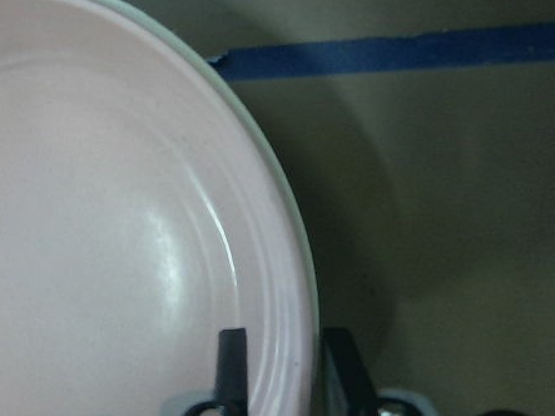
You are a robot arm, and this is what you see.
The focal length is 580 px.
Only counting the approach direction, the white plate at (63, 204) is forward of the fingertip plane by 49 mm.
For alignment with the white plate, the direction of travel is left.
